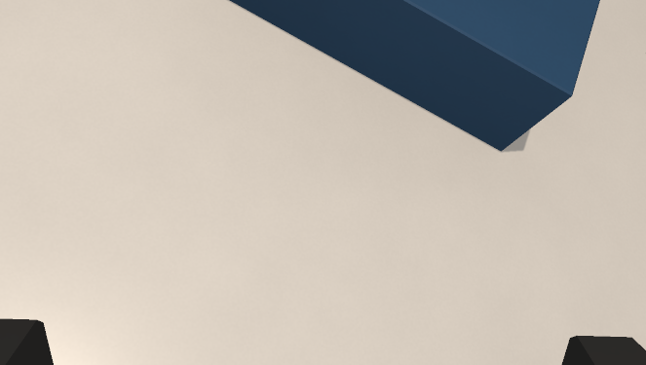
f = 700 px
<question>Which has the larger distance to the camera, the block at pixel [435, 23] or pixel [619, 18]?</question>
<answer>pixel [619, 18]</answer>
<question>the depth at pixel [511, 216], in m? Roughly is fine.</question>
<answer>roughly 0.21 meters</answer>
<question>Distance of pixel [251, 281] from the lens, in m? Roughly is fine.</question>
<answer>roughly 0.17 meters</answer>
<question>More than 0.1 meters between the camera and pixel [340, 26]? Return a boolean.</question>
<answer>true</answer>
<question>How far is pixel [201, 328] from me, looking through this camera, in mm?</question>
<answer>roughly 166 millimeters</answer>
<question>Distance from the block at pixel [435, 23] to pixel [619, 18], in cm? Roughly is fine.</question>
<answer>roughly 11 centimeters</answer>
